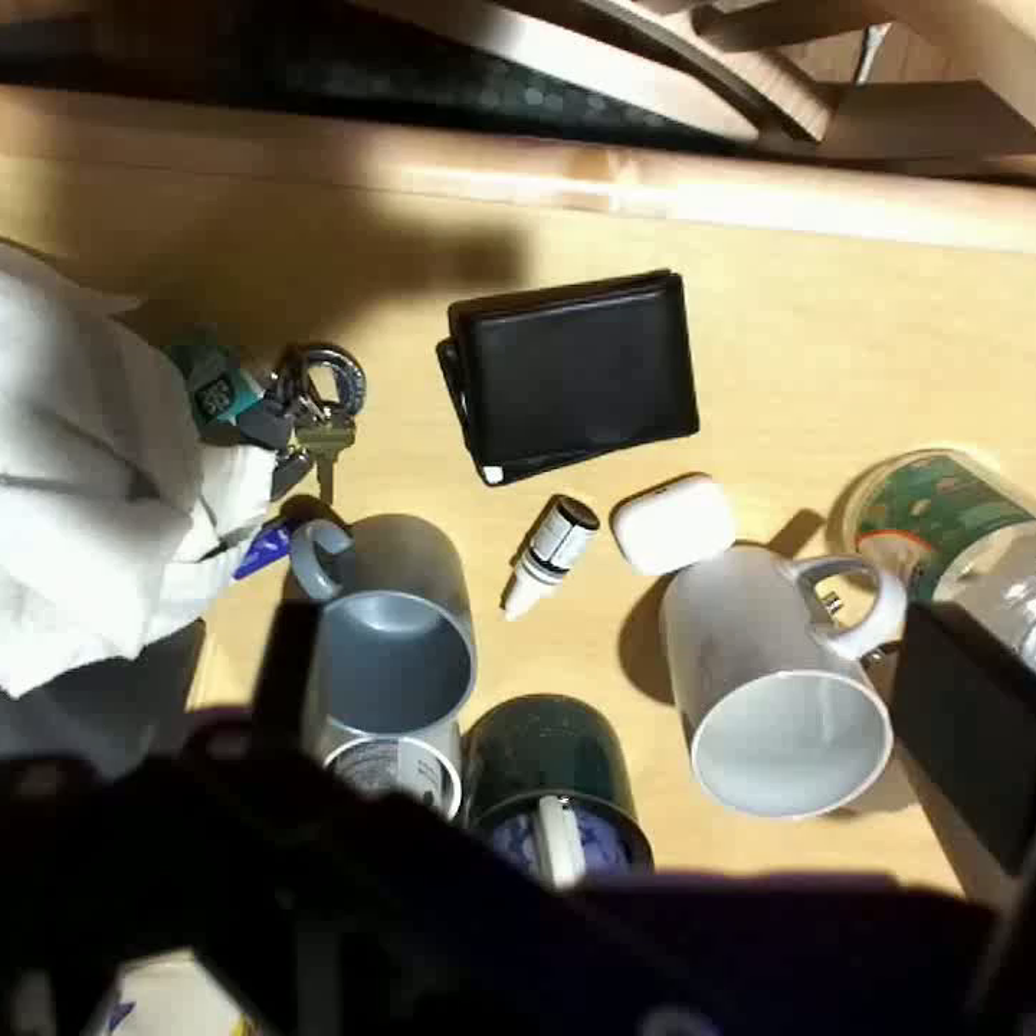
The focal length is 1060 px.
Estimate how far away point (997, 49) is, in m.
0.384
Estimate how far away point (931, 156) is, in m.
0.506
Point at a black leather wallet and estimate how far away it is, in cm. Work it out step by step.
Position in the image: (564, 357)
Opposite edges: (554, 288), (581, 460)
Size in pixels = sqrt((581 - 554)^2 + (460 - 288)^2) = 174 px
Physical size ≈ 8.6 cm
Distance = focal length * physical size / size in pixels = 1060 * 8.6 / 174 = 52.4 cm
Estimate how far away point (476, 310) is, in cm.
49.6
